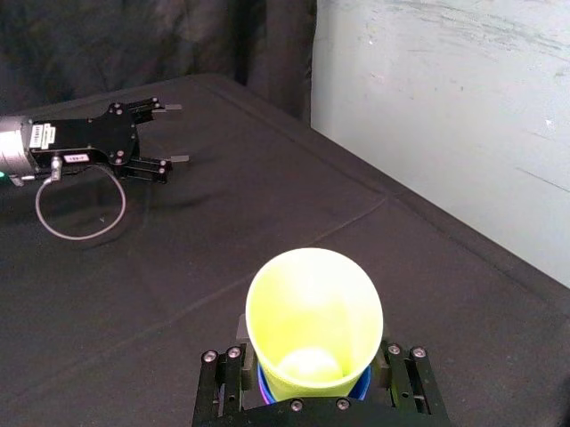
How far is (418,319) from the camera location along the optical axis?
323 millimetres

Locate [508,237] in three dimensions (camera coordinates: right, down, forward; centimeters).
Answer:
(41.7, 3.6, 65.9)

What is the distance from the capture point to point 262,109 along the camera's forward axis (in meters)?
0.66

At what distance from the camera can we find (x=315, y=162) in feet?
1.72

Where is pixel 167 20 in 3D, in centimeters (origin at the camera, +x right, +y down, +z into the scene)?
(-24.3, -40.0, 70.0)

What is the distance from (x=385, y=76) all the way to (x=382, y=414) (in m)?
0.78

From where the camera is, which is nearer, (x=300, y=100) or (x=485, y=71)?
(x=485, y=71)

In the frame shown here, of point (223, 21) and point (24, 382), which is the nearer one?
point (24, 382)

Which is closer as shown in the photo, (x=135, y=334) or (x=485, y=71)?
(x=135, y=334)

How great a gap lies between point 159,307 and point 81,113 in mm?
507

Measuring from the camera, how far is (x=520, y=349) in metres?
0.30

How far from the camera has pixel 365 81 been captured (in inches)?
32.47

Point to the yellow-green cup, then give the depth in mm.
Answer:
[313, 311], 179 mm

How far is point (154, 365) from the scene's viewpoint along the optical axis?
29.1 cm

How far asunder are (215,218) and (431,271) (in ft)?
0.83

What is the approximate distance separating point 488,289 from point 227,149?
1.326 ft

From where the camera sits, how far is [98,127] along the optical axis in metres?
0.36

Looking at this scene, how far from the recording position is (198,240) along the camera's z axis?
0.40 metres
